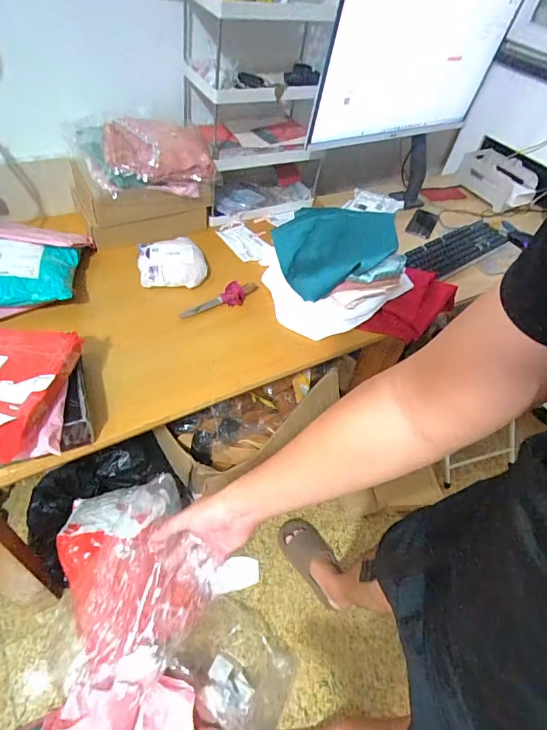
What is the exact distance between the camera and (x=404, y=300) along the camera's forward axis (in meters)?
1.03

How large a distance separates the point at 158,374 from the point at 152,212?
445mm

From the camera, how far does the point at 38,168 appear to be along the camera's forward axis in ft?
3.34

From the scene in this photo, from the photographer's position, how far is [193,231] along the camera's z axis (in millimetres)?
1143

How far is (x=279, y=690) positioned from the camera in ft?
3.60

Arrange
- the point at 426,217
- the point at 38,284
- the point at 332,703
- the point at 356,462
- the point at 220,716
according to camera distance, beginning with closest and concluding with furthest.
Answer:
the point at 356,462 → the point at 38,284 → the point at 220,716 → the point at 332,703 → the point at 426,217

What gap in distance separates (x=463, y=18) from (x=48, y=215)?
117.1cm

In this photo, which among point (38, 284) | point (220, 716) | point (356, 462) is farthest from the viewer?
point (220, 716)

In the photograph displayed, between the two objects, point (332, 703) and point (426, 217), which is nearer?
point (332, 703)

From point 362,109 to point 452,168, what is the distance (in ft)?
1.37

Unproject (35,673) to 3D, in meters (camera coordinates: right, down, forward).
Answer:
(-0.596, 0.772, 1.074)

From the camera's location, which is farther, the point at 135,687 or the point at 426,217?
the point at 426,217

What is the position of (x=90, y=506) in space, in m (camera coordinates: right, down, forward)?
(-0.462, 0.356, 1.082)

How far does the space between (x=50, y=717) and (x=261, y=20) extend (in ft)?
5.32

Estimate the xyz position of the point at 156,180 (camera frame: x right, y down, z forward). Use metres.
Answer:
(-0.266, -0.418, 0.972)

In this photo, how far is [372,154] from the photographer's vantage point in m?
1.26

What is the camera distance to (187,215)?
3.573 ft

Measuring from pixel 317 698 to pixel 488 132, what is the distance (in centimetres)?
181.9

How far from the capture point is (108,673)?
1.01 meters

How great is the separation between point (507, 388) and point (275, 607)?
3.839ft

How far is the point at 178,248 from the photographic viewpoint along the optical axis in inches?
40.09

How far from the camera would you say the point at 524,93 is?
1.36 meters

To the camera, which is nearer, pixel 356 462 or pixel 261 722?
pixel 356 462
